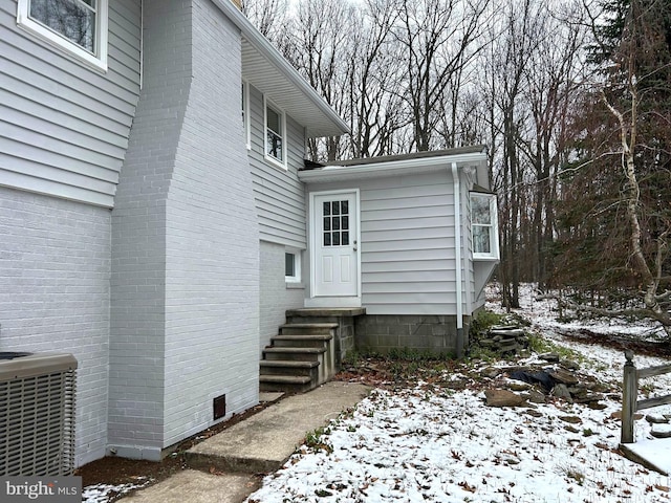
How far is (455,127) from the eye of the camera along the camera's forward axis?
20656 millimetres

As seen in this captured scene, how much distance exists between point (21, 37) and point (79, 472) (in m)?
3.47

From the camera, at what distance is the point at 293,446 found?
4.20 meters

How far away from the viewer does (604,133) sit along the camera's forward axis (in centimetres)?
808

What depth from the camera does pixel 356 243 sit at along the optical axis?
8938 mm

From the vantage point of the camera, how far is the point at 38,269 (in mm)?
3686

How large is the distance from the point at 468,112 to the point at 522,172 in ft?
11.5

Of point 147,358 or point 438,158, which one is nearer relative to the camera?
point 147,358

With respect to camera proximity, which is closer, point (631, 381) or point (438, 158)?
point (631, 381)

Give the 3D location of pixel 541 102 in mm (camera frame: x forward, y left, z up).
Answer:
(14633, -6412, 4650)

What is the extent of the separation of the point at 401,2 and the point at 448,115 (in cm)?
502

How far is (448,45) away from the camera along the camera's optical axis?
1895 cm

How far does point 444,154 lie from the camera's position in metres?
8.27

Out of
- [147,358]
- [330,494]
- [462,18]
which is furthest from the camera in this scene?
[462,18]

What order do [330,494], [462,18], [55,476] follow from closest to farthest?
[55,476] < [330,494] < [462,18]

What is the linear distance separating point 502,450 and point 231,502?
245 centimetres

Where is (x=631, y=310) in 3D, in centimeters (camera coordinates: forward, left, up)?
(873, -550, -110)

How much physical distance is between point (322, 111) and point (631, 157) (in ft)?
17.6

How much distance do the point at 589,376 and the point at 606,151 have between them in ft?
13.1

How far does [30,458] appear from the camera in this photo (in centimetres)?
257

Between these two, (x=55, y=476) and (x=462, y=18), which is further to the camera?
(x=462, y=18)

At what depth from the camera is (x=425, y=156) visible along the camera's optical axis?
838cm

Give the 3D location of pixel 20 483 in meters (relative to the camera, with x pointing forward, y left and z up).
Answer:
(2.49, 1.67, -1.23)
